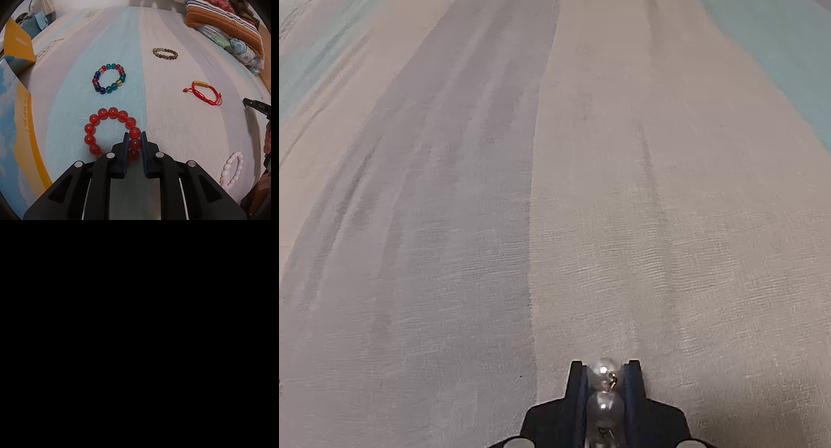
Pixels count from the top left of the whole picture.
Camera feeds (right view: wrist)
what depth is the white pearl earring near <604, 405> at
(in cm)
Approx. 10.6 centimetres
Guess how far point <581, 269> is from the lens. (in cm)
Approx. 14.9 centimetres
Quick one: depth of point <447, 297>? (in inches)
Approx. 6.0 inches
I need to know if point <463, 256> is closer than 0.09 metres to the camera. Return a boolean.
False
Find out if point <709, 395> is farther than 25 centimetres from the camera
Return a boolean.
False
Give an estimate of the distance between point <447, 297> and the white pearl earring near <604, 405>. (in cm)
Approx. 7.9 centimetres
